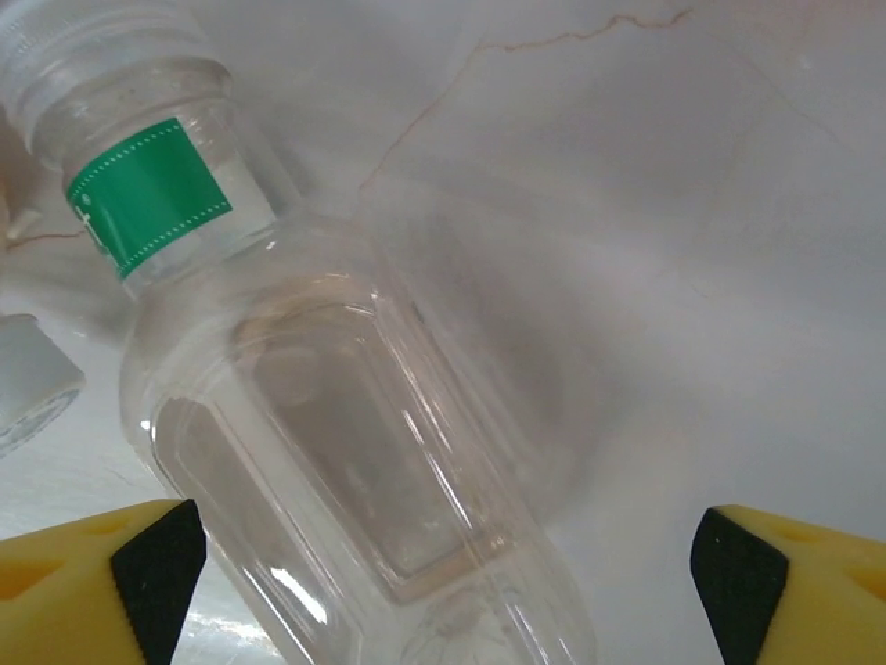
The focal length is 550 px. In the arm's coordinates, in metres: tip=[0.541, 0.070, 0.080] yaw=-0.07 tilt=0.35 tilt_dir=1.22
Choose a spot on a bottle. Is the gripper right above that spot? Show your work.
Bottle: pixel (291, 395)
Spot straight below the gripper: (424, 422)
Gap right in the picture ~ -0.037 m
Gap up in the picture ~ 0.009 m
Picture right, in the arm's axes = (cos(yaw), sin(yaw)) = (cos(-0.07), sin(-0.07)) = (0.998, -0.070)
Picture up, in the arm's axes = (-sin(yaw), cos(yaw)) = (0.070, 0.998)
Move = gap right * picture right + gap up * picture up = -0.037 * (0.998, -0.070) + 0.009 * (0.070, 0.998) = (-0.036, 0.012) m
New position = tip + move = (0.541, 0.070) + (-0.036, 0.012) = (0.505, 0.082) m
Length of the move = sqrt((-0.036)**2 + 0.012**2) = 0.038 m
Lined up (within 0.02 m)? 0.038 >= 0.02, so no
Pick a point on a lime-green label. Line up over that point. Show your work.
Lime-green label: pixel (148, 190)
Spot straight below the gripper: (424, 422)
Gap right in the picture ~ -0.052 m
Gap up in the picture ~ 0.058 m
Picture right, in the arm's axes = (cos(yaw), sin(yaw)) = (cos(-0.07), sin(-0.07)) = (0.998, -0.070)
Picture up, in the arm's axes = (-sin(yaw), cos(yaw)) = (0.070, 0.998)
Move = gap right * picture right + gap up * picture up = -0.052 * (0.998, -0.070) + 0.058 * (0.070, 0.998) = (-0.048, 0.062) m
New position = tip + move = (0.541, 0.070) + (-0.048, 0.062) = (0.493, 0.132) m
Length of the move = sqrt((-0.048)**2 + 0.062**2) = 0.078 m
Lined up already (within 0.02 m)? 0.078 >= 0.02, so no
